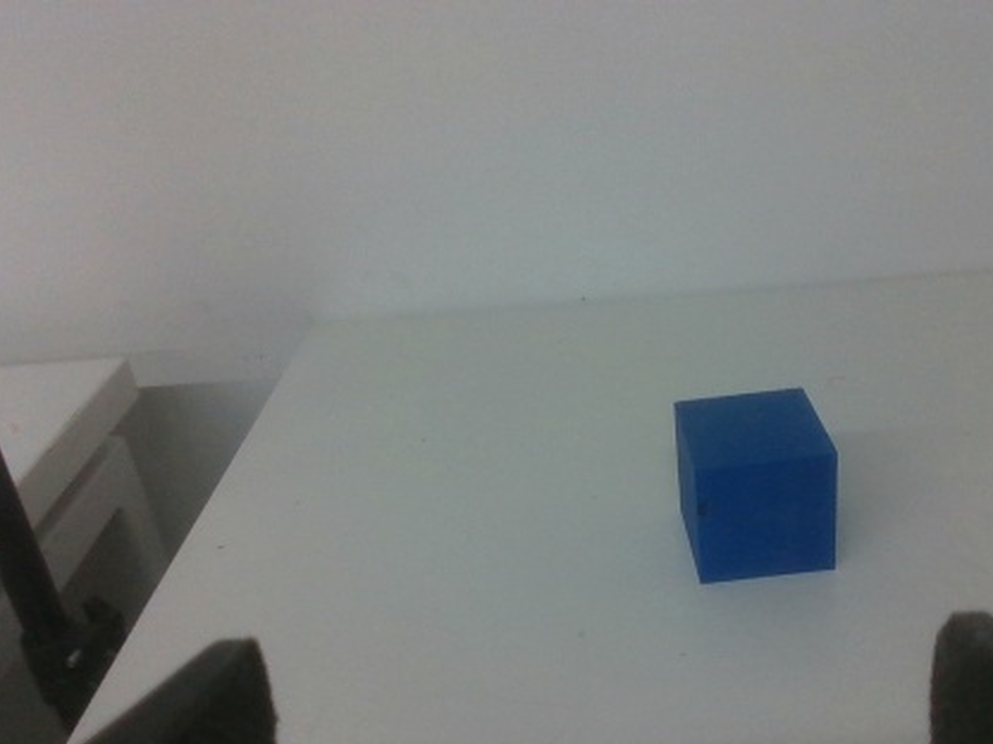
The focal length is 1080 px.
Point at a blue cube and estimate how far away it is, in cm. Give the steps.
Position in the image: (755, 442)
Opposite edges: (748, 393), (769, 573)
Apparent size = √((769 - 748)² + (573 - 393)²) = 181 px
Actual size ≈ 6.8 cm
Depth = focal length · actual size / apparent size = 1080 · 6.8 / 181 = 40.6 cm
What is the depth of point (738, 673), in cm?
35.9
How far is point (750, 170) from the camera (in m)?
0.602
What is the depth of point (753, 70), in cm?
57.6
